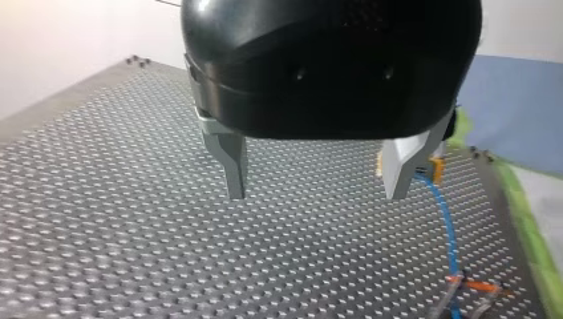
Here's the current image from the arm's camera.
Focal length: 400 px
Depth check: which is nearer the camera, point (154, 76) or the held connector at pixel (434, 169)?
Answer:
The held connector at pixel (434, 169).
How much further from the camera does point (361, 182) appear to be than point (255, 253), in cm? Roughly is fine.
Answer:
18 centimeters.
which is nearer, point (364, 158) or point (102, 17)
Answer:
Point (364, 158).
